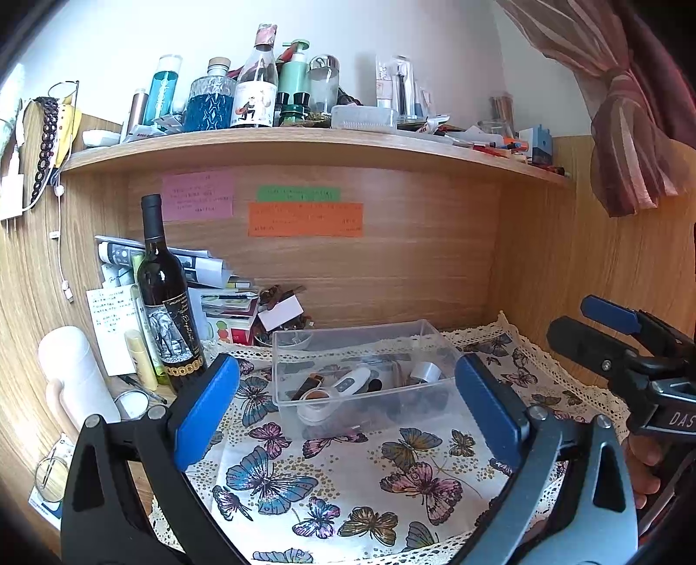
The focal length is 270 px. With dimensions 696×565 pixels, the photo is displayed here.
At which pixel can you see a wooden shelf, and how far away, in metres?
(305, 145), 0.248 metres

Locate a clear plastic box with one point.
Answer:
[366, 343]

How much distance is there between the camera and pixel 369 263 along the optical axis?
51.3cm

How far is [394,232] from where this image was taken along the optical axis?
50.2 centimetres

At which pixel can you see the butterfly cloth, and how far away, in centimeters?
(331,478), 22.8 centimeters

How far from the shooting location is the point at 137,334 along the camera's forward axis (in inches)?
11.74

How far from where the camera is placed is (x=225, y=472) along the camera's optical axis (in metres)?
0.21

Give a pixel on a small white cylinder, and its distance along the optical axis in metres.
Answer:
(425, 372), 0.362 metres

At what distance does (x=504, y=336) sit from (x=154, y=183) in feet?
2.50

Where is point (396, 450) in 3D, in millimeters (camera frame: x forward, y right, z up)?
(269, 56, -201)

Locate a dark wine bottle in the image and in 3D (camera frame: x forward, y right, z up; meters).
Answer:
(168,299), at (0.273, -0.220, -0.023)

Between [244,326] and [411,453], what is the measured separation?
11.73 inches

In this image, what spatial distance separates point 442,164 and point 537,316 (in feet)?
1.10

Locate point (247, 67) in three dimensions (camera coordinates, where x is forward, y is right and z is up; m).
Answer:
(0.230, -0.123, 0.259)

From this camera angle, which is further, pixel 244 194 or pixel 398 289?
pixel 398 289

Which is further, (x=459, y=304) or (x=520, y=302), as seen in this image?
(x=459, y=304)

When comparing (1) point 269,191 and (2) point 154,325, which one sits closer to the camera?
(2) point 154,325

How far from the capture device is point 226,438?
0.856 ft

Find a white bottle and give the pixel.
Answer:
(74, 374)

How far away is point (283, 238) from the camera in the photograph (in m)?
0.47

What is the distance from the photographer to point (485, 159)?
0.871ft

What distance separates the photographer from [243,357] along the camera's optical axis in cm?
39.1

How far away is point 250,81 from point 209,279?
26.9cm
